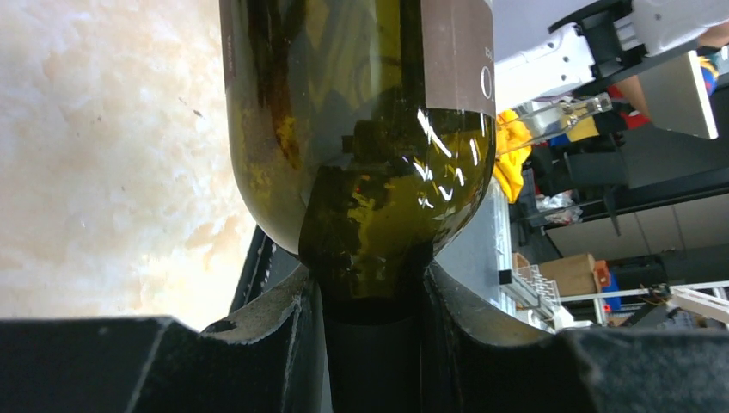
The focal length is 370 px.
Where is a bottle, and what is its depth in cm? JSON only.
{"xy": [360, 79], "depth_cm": 8.4}
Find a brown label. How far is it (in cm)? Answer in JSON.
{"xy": [456, 19], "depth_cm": 8.9}
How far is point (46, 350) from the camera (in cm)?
3.3
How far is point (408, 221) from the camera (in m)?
0.095
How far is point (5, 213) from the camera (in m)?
0.206
